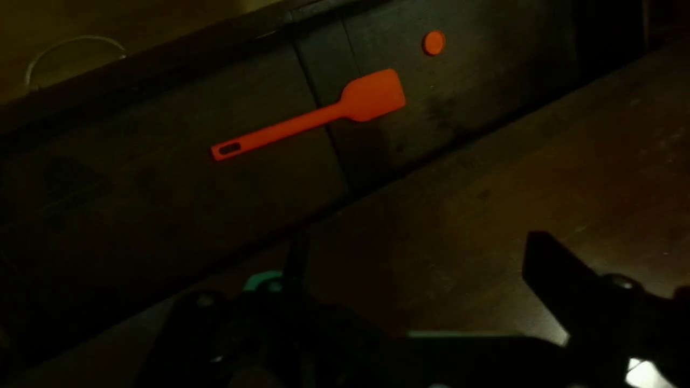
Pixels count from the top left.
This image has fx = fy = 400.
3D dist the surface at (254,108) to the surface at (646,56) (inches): 20.7
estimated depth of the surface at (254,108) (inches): 19.3
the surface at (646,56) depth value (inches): 21.0
